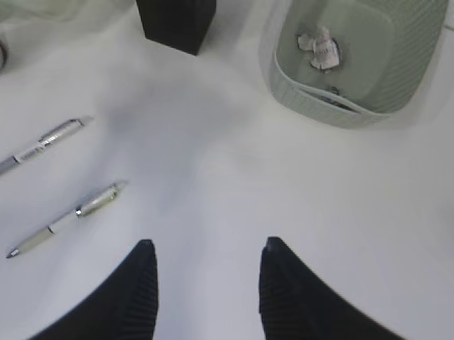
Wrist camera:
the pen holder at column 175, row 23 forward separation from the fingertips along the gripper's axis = 35.7 cm
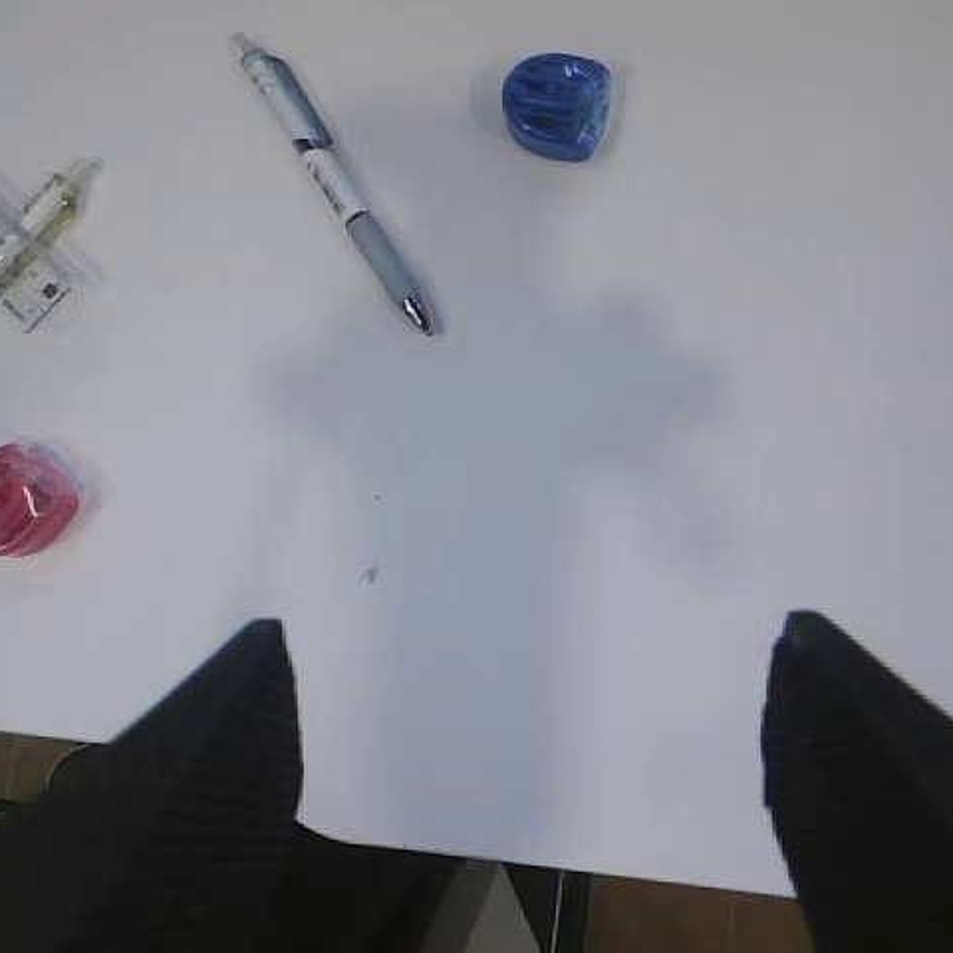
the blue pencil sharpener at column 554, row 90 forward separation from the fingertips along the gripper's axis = 29.8 cm
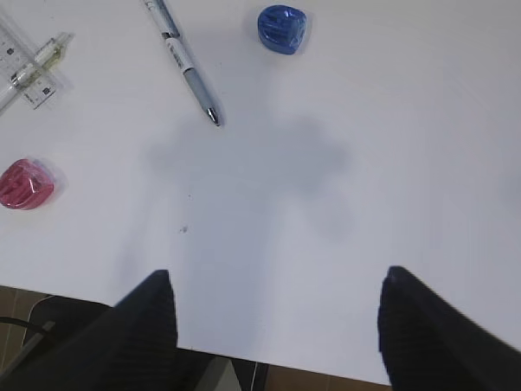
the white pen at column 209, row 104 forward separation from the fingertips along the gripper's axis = 26.8 cm
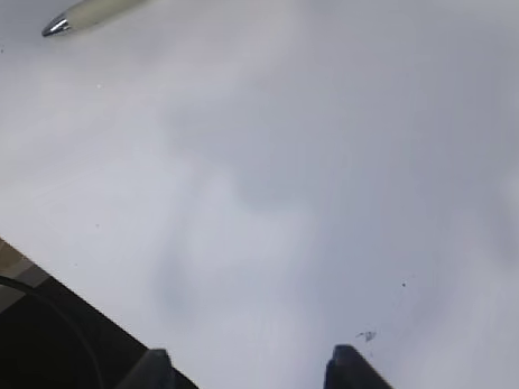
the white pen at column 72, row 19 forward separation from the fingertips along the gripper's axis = 19.9 cm
